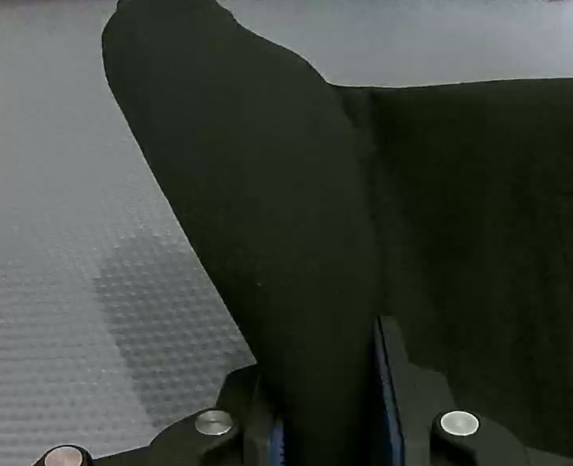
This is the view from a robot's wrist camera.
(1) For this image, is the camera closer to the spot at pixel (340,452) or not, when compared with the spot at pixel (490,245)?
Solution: yes
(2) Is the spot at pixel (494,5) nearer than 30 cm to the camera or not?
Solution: no
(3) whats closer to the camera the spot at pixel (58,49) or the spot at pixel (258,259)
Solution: spot at pixel (258,259)
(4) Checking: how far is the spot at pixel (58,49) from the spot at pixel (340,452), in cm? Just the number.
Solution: 35.0
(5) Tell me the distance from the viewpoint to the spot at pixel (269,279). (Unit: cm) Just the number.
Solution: 10.1
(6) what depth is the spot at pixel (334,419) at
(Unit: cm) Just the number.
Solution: 9.7
